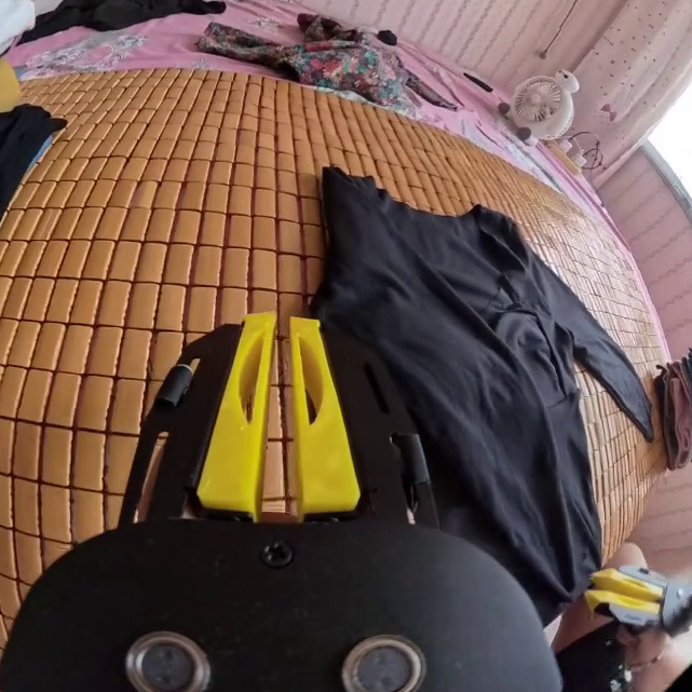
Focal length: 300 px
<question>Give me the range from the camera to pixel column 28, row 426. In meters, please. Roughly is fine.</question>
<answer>~0.14 meters</answer>
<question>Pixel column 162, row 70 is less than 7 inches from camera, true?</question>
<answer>no</answer>
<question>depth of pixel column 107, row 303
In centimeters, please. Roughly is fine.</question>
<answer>~19 centimeters</answer>
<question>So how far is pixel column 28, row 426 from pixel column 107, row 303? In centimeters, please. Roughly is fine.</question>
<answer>~12 centimeters</answer>
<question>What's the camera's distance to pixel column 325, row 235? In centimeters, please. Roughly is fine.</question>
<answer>~30 centimeters</answer>
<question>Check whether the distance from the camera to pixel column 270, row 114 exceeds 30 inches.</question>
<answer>no</answer>
